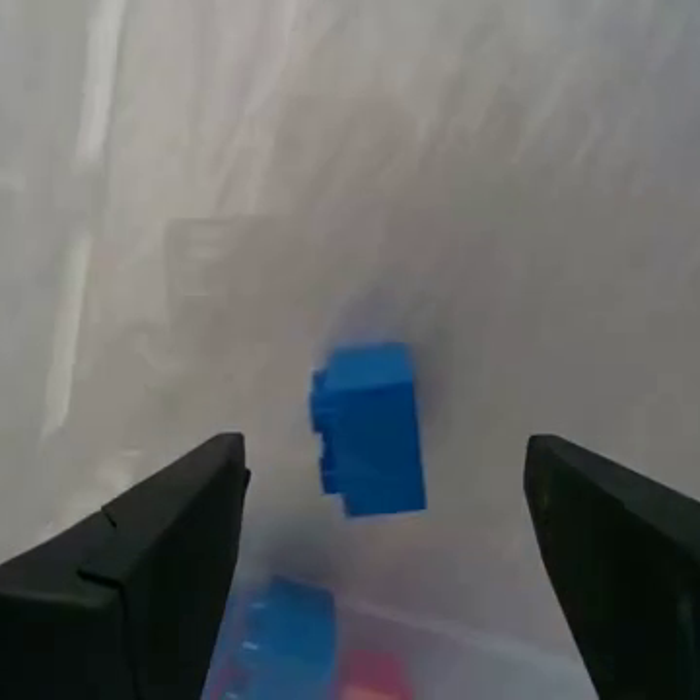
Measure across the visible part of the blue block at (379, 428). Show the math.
True span ≈ 2.2 cm
Opposite edges: (320, 435), (417, 425)
Span in pixels = √((417 - 320)² + (435 - 425)²) = 98 px
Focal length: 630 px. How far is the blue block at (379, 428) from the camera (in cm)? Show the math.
Depth = focal length · true span / span in pixels = 630 · 2.2 / 98 = 14.1 cm
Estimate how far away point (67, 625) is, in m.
0.051
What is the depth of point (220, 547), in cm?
9.0
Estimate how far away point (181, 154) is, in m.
0.154
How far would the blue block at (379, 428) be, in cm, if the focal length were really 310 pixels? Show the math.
Depth = focal length · true span / span in pixels = 310 · 2.2 / 98 = 7.0 cm
